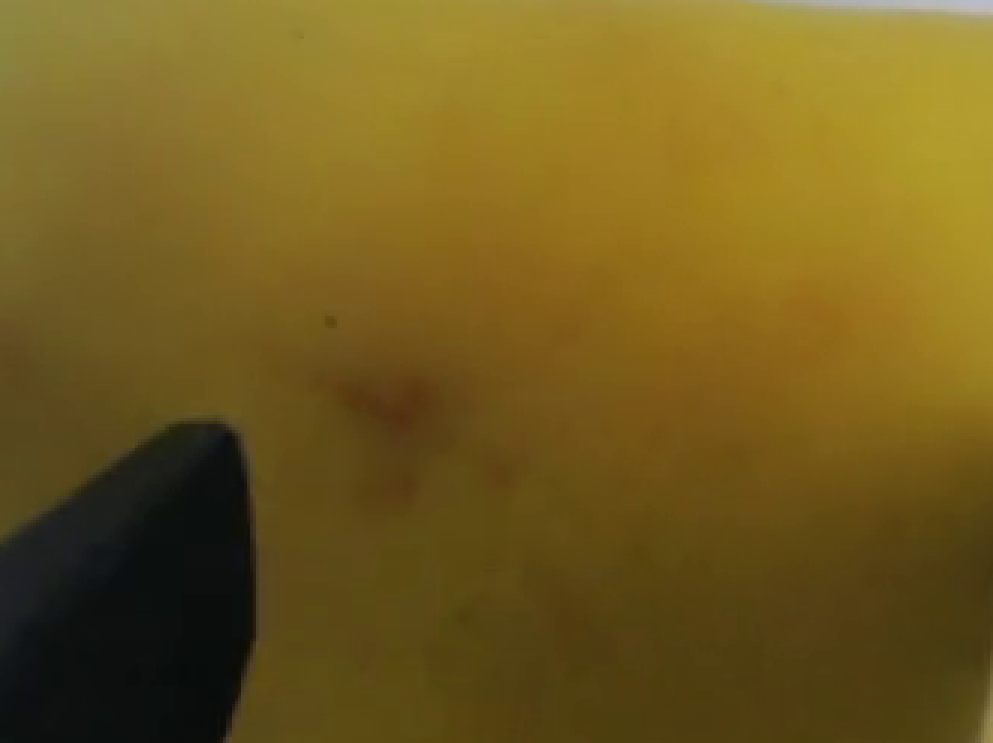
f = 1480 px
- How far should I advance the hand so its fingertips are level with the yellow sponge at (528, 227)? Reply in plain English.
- The remaining forward travel before the fingers are even with the yellow sponge at (528, 227) is 1.0 inches.
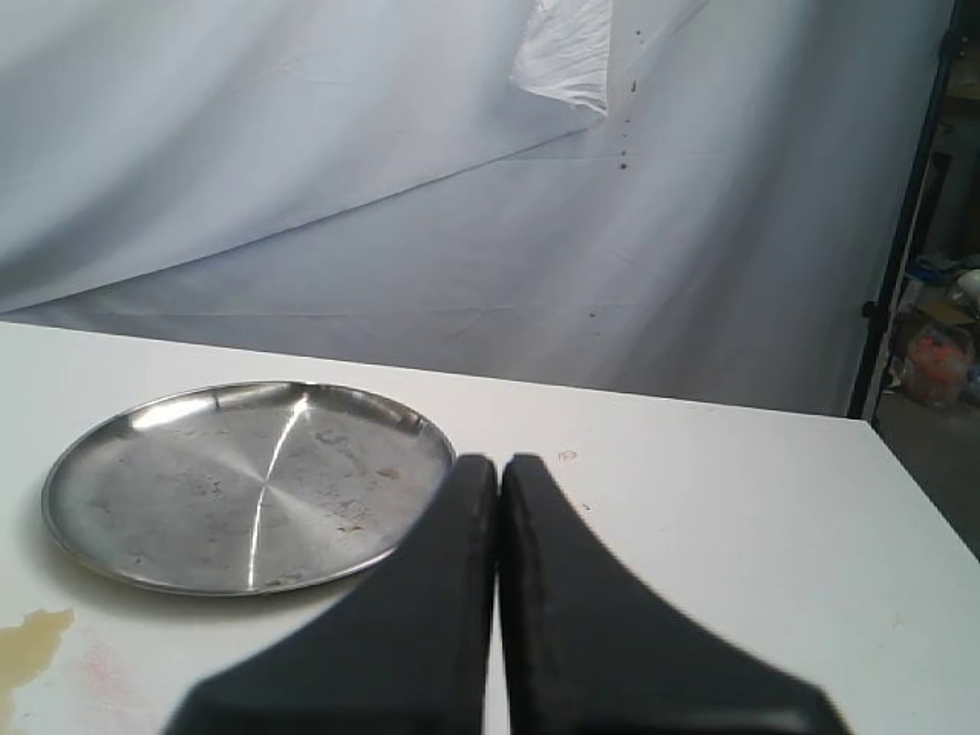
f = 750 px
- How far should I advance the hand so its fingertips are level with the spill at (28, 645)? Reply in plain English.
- The remaining forward travel before the fingers are even with the spill at (28, 645) is 8.0 inches.
